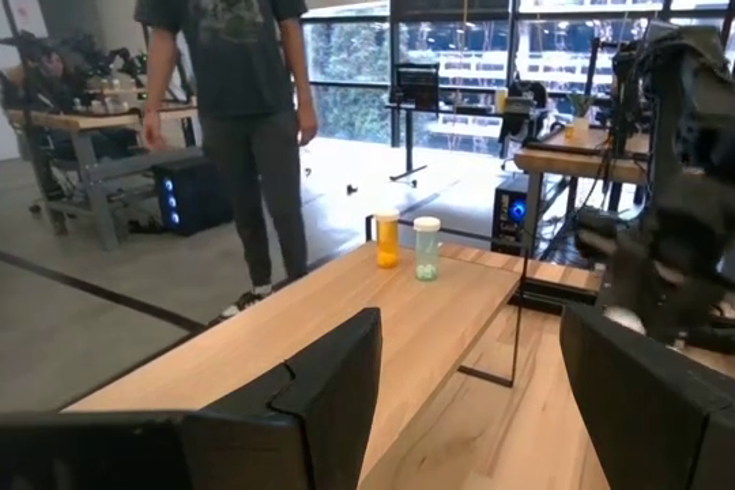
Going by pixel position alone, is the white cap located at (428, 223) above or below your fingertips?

above

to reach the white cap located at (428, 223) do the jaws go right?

no

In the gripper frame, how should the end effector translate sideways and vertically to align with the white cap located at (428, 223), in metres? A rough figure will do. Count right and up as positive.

-0.01, -0.07

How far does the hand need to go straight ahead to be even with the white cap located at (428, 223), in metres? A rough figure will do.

0.32

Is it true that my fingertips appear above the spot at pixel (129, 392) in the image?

yes

